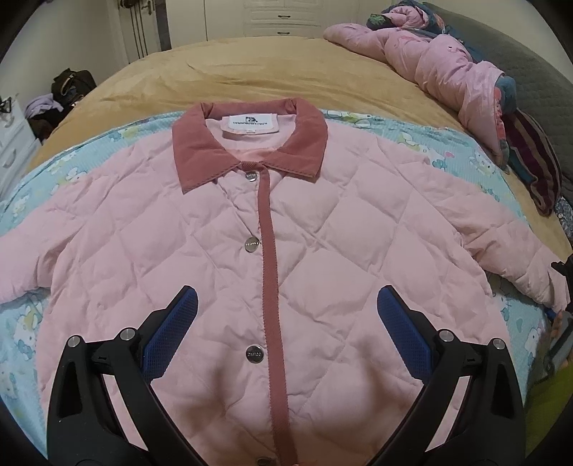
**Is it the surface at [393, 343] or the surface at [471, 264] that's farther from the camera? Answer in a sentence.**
My answer is the surface at [471, 264].

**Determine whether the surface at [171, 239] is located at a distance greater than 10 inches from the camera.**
nope

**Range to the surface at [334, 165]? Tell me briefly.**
Around 10.5 inches.

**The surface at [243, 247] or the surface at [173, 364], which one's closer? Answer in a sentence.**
The surface at [173, 364] is closer.

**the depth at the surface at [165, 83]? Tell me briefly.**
19.6 inches from the camera.

